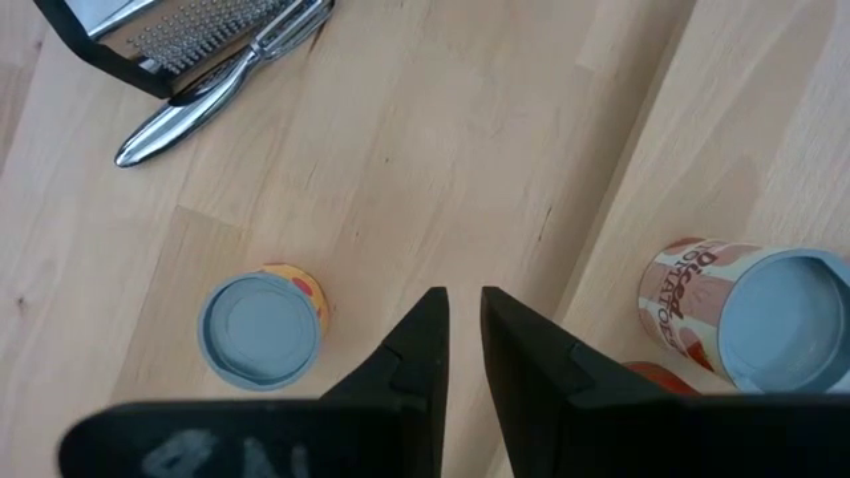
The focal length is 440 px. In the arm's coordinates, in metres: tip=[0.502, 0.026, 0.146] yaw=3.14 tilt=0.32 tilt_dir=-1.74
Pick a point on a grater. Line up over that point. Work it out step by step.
Grater: at (183, 47)
Going straight down, the gripper lands at: (428, 258)
Offset right in the image ≈ -0.122 m
Offset up in the image ≈ 0.107 m
Image right, in the arm's axes = (cos(yaw), sin(yaw)) = (cos(3.14), sin(3.14)) = (-1.000, 0.002)
Image up, in the arm's axes = (-sin(yaw), cos(yaw)) = (-0.002, -1.000)
Move = offset right · image right + offset up · image up = -0.122 · (-1.000, 0.002) + 0.107 · (-0.002, -1.000) = (0.122, -0.107) m
Target = tip + move = (0.502, 0.026) + (0.122, -0.107) = (0.624, -0.081) m
Distance to move = √(0.122² + (-0.107)²) = 0.162 m
Lined up already (within 0.02 m)? 0.162 ≥ 0.02, so no
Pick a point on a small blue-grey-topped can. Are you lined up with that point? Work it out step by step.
Small blue-grey-topped can: at (258, 323)
Going straight down, the gripper lands at: (428, 258)
Offset right in the image ≈ -0.093 m
Offset up in the image ≈ -0.033 m
Image right, in the arm's axes = (cos(yaw), sin(yaw)) = (cos(3.14), sin(3.14)) = (-1.000, 0.002)
Image up, in the arm's axes = (-sin(yaw), cos(yaw)) = (-0.002, -1.000)
Move = offset right · image right + offset up · image up = -0.093 · (-1.000, 0.002) + (-0.033) · (-0.002, -1.000) = (0.093, 0.033) m
Target = tip + move = (0.502, 0.026) + (0.093, 0.033) = (0.595, 0.059) m
Distance to move = √(0.093² + 0.033²) = 0.099 m
Lined up (within 0.02 m)? 0.099 ≥ 0.02, so no
